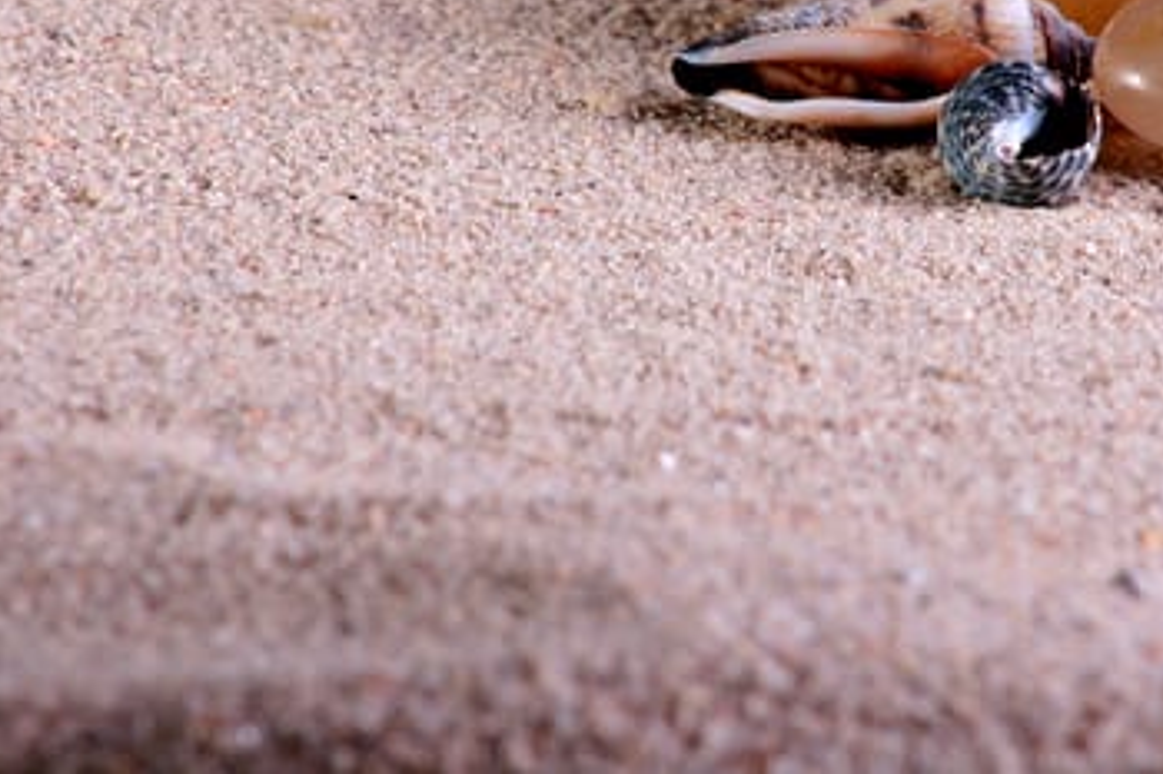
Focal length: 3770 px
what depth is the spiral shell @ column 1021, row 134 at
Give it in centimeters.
25.2 cm
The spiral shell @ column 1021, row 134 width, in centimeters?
1.1 cm
